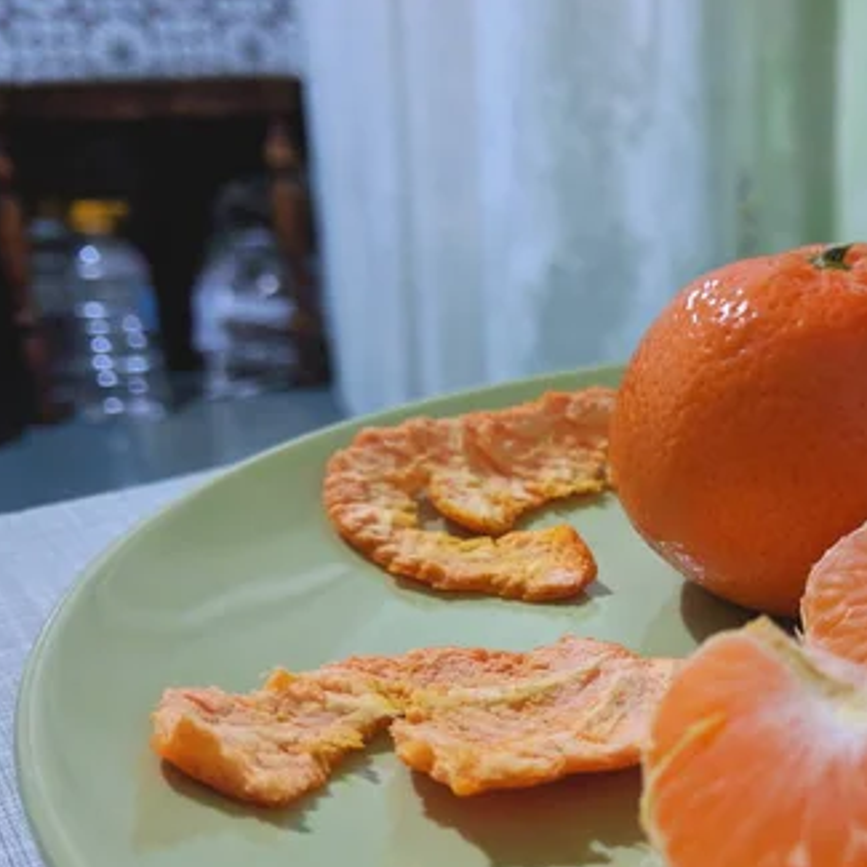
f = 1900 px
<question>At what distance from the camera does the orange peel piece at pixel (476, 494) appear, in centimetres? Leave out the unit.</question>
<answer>33.5</answer>
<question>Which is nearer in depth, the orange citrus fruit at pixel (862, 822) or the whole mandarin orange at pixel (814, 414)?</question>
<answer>orange citrus fruit</answer>
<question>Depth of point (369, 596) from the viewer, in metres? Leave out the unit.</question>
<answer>0.298</answer>
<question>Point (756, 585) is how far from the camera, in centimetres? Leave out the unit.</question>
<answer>28.9</answer>
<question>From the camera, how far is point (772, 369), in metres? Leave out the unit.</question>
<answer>0.279</answer>
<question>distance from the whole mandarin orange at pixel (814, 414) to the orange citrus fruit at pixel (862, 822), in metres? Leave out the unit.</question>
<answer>0.097</answer>
